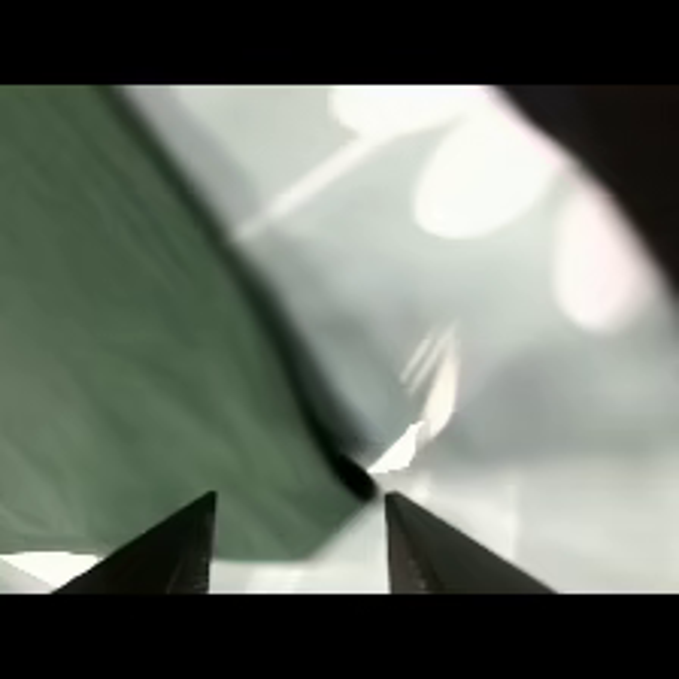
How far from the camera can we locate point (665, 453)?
0.473 ft

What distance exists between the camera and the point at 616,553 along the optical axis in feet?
0.558

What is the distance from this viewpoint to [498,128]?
0.118m

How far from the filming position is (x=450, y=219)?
13.3cm

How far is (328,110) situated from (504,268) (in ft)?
0.148

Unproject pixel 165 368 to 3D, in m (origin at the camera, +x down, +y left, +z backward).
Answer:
(-0.003, 0.038, -0.201)

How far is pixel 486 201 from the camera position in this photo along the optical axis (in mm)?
127

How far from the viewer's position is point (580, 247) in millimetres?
125

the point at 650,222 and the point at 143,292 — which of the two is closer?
the point at 650,222

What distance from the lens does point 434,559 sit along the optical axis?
152 millimetres

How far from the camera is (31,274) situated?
20.4 centimetres

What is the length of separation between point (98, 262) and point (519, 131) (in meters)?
0.117

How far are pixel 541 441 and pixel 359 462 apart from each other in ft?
0.174

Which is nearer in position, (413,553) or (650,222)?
(650,222)

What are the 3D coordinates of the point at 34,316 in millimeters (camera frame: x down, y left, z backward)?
(-19, 80, -214)

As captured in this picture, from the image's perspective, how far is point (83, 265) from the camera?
0.631 ft

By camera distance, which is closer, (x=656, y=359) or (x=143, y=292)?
(x=656, y=359)

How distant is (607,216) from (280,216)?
0.066 meters

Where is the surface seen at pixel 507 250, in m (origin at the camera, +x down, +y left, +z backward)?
(-0.024, -0.040, -0.132)

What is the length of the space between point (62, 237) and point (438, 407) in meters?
0.110

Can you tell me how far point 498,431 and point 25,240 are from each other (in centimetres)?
13.8
